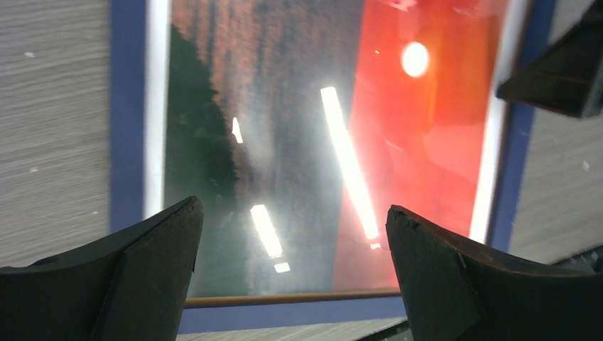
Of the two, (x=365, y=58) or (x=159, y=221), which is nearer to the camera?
(x=159, y=221)

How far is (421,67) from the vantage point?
0.251 meters

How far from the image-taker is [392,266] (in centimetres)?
27.8

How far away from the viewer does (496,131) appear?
280 millimetres

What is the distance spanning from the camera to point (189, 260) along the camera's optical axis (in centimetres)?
13.0

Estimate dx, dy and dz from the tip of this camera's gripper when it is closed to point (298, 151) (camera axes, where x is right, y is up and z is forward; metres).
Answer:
(0.001, 0.034, 0.093)

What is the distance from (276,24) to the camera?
22.3 cm

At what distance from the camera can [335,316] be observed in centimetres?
27.5

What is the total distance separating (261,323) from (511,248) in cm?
25.9

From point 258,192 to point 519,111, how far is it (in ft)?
0.805

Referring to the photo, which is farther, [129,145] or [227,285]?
[227,285]

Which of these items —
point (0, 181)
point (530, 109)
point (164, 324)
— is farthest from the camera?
point (530, 109)

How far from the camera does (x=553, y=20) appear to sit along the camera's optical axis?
0.899 ft

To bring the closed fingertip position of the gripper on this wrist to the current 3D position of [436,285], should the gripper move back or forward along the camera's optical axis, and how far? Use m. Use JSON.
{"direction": "back", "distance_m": 0.056}

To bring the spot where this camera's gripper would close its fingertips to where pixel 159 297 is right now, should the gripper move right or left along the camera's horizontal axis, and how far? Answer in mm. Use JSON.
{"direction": "left", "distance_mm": 45}

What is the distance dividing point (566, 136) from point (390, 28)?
221 millimetres

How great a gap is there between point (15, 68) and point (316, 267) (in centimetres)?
25.2

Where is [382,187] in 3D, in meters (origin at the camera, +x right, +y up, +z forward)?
(0.069, -0.014, 0.262)

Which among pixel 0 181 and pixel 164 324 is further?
pixel 0 181

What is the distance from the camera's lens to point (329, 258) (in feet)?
0.865

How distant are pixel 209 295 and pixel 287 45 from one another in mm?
204

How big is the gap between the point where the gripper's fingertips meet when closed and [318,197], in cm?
10.4

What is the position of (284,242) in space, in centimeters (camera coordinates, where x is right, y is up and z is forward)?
(-1.4, -5.9, 25.2)

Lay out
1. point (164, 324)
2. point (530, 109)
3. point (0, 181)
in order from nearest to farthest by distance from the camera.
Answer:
1. point (164, 324)
2. point (0, 181)
3. point (530, 109)

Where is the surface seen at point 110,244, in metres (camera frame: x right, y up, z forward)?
(-0.055, -0.021, 0.088)

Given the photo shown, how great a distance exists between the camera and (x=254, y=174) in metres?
0.237

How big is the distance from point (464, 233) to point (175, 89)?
11.06 inches
